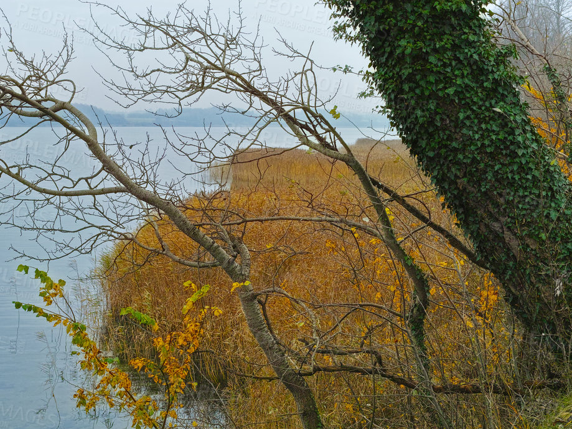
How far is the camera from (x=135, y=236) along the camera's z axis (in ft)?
19.0

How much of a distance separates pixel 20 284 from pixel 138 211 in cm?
1059

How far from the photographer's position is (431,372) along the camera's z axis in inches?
251

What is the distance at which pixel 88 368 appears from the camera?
6.21m

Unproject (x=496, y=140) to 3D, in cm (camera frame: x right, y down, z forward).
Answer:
(162, -58, 567)

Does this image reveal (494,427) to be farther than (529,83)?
No

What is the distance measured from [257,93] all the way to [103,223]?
4.60ft

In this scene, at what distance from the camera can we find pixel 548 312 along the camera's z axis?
5.94 meters

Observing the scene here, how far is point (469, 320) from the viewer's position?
6059 millimetres

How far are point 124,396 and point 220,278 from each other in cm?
510

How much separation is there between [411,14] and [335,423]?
12.3ft

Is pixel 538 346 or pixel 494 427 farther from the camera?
pixel 538 346

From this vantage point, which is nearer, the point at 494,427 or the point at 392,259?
the point at 494,427

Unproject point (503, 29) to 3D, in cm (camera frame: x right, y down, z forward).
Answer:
(216, -186, 726)

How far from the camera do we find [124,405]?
6303mm

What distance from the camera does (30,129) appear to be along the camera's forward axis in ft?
16.2

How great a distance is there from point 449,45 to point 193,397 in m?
5.26

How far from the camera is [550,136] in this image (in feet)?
23.4

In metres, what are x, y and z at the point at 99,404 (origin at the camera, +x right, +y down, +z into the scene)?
(-2.21, 2.32, 10.01)

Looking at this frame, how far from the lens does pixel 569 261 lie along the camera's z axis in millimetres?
5931

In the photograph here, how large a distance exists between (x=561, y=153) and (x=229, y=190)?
9.53 ft
